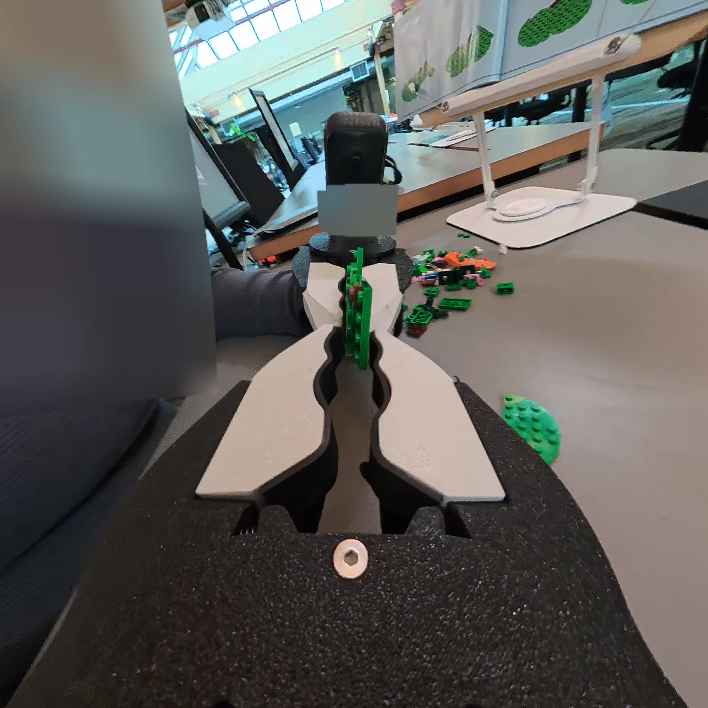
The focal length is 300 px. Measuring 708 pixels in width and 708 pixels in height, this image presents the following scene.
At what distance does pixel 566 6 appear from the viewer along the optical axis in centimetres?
30.7

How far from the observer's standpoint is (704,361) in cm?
19.2

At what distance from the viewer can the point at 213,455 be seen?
0.070 metres

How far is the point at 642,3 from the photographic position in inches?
10.65

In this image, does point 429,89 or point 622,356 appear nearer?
point 622,356

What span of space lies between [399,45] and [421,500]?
65.1 centimetres

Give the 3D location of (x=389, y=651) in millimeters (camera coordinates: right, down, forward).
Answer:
(5, 40, 40)

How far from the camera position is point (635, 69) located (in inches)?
60.83

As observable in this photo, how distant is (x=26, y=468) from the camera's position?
0.691 feet

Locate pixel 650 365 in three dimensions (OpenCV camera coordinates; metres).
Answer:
(0.202, 0.008, 0.203)

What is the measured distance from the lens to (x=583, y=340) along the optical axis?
236mm

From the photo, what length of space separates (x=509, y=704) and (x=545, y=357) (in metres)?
0.241

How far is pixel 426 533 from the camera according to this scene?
5.6 cm

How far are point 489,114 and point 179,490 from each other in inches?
181.49

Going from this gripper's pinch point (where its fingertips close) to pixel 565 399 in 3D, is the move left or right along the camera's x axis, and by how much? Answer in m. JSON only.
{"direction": "right", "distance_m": 0.144}

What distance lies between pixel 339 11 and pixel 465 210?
6.814 m

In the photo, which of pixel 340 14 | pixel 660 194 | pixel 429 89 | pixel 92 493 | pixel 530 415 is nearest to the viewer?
pixel 530 415

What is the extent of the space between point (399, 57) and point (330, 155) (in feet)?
1.402

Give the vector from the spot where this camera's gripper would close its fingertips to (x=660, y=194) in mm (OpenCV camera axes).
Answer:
(385, -190, 230)

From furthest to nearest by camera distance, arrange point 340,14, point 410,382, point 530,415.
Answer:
1. point 340,14
2. point 530,415
3. point 410,382

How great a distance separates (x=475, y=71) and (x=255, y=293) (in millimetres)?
400

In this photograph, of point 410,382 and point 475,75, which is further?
point 475,75

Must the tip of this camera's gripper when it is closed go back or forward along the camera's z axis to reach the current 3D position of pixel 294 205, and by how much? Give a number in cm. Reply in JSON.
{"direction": "forward", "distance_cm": 79.6}

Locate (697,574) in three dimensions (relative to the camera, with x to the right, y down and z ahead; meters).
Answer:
(0.143, 0.092, 0.123)

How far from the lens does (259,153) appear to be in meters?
2.920

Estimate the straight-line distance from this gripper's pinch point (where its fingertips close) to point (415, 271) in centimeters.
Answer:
29.9

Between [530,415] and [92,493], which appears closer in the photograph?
[530,415]
